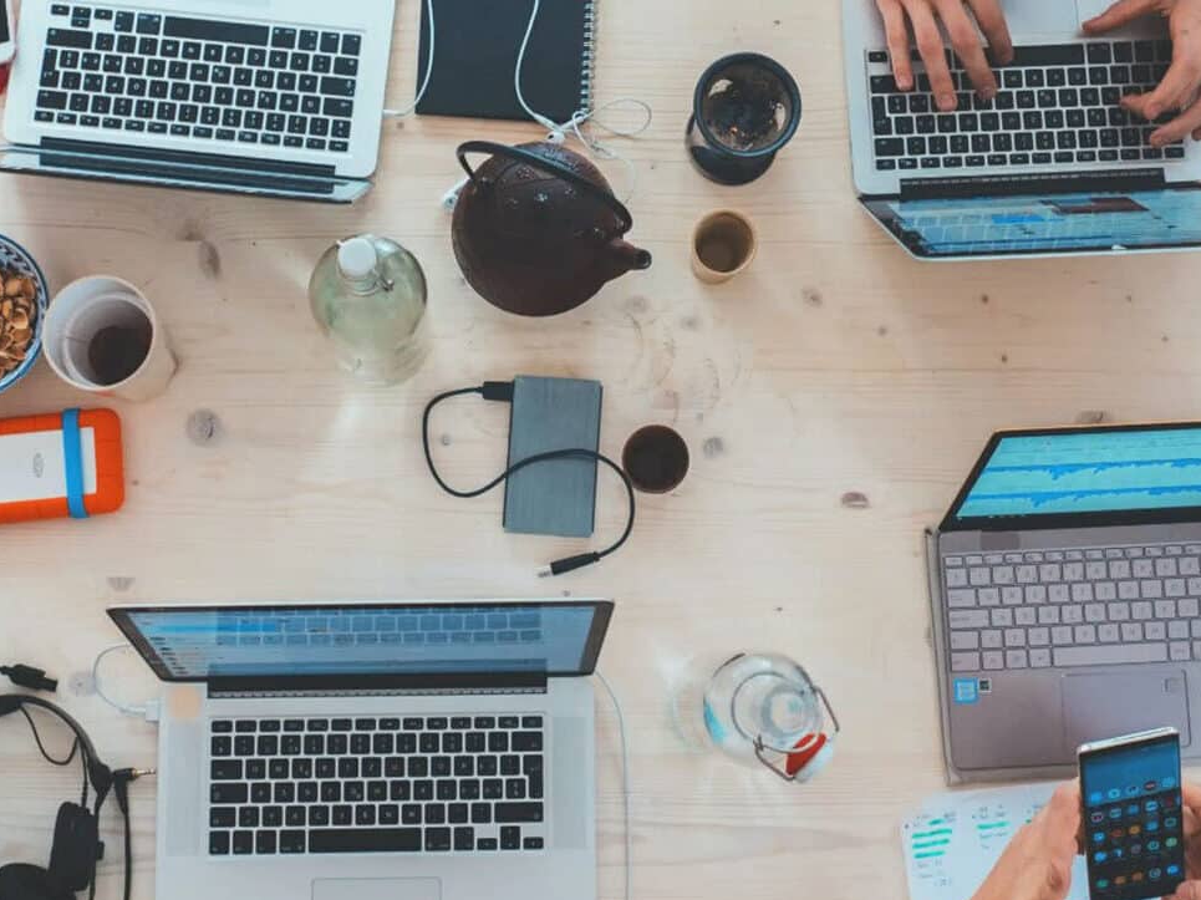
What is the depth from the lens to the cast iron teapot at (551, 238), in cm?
87.9
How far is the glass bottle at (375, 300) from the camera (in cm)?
96.3
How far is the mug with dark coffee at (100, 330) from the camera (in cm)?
98.5
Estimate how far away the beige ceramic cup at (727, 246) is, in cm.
104.3
